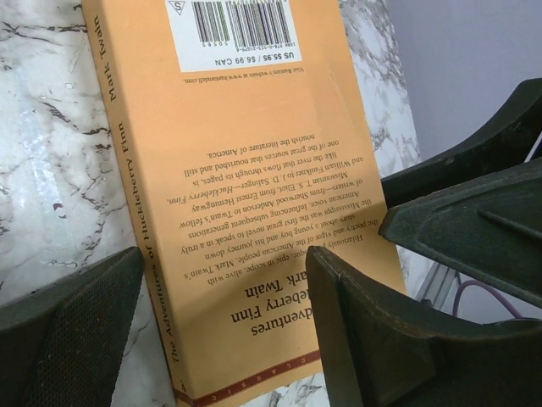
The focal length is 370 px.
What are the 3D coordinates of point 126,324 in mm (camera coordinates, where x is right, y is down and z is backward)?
(-51, 43, -126)

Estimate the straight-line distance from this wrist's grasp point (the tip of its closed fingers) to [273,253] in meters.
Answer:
0.022

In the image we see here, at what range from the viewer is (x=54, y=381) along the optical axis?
0.075 meters

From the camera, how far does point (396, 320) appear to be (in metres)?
0.077

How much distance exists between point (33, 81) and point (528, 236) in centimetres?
19.2

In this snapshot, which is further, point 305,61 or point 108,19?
point 305,61

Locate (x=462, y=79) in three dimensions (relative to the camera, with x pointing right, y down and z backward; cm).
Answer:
(29.4, -19.1, -58.9)

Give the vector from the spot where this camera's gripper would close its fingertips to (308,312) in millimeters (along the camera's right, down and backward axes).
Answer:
(36, 27, -15)

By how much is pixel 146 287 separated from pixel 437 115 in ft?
1.940

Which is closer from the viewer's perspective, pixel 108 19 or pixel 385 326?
pixel 385 326

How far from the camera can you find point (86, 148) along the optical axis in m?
0.137

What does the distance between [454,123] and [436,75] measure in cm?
8.1

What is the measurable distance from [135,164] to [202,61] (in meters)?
0.049

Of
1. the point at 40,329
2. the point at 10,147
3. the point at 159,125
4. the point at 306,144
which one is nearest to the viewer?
the point at 40,329

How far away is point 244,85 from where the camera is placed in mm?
152

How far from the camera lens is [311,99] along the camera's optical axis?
165 millimetres

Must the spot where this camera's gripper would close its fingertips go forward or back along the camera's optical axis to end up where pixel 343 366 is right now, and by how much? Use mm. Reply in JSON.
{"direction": "back", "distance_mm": 43}

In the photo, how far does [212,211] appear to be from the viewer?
0.144 metres

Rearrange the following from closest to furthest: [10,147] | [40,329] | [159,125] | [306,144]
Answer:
1. [40,329]
2. [10,147]
3. [159,125]
4. [306,144]

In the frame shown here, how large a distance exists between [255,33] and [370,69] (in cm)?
33.9

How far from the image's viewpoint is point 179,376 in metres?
0.141

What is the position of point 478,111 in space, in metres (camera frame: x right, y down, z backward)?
(0.317, -0.141, -0.588)

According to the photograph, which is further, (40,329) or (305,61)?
(305,61)

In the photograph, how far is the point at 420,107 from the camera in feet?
2.048

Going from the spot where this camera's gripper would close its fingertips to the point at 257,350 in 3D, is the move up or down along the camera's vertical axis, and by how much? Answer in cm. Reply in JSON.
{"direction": "down", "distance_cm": 4.0}

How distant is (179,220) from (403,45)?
60.4 cm

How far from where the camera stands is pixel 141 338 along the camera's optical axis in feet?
0.475
